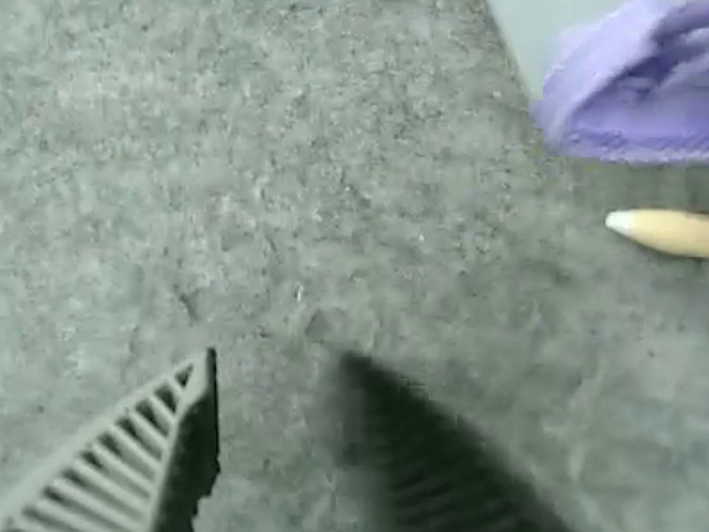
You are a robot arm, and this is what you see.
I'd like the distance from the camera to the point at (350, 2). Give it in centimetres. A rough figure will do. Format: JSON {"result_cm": 25}
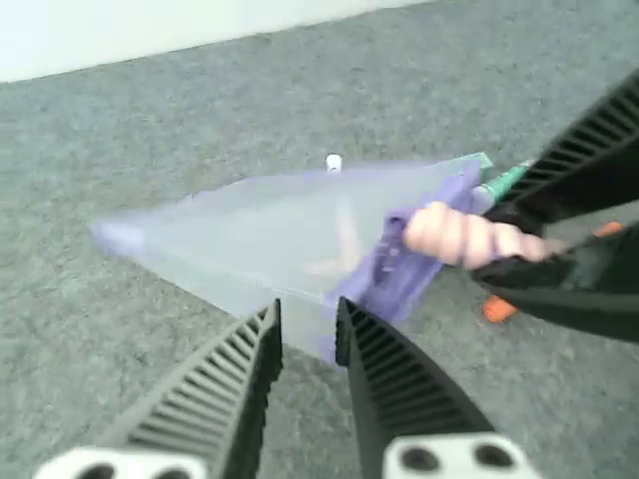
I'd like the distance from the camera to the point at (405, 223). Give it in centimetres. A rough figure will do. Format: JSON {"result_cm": 13}
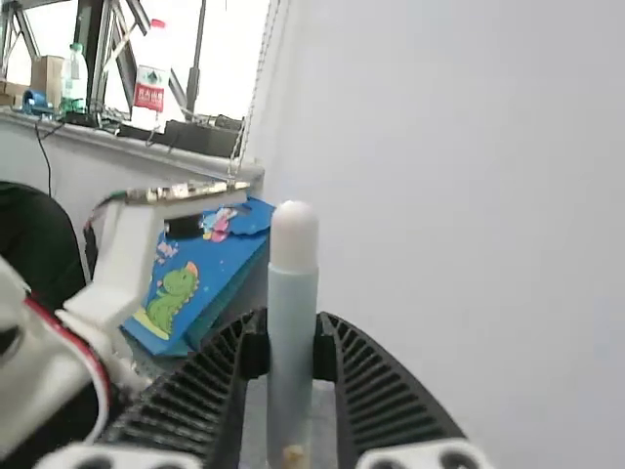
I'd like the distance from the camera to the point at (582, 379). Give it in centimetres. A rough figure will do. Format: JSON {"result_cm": 42}
